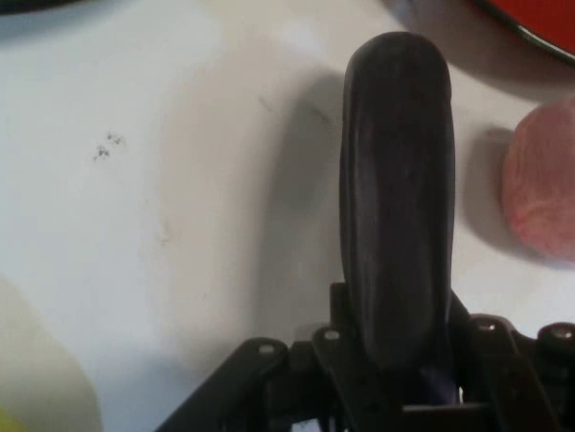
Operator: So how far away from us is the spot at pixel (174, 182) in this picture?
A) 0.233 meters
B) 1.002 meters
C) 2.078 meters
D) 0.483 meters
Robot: A
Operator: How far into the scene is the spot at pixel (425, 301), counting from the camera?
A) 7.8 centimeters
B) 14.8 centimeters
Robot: B
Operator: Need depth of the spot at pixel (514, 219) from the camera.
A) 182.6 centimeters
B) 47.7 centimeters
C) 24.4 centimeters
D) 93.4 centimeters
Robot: C
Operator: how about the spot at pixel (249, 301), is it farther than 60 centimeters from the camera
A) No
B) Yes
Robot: A
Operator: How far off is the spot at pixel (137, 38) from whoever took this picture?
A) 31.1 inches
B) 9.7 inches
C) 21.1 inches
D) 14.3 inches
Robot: B
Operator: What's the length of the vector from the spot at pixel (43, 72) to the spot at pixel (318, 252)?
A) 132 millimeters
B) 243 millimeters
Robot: A
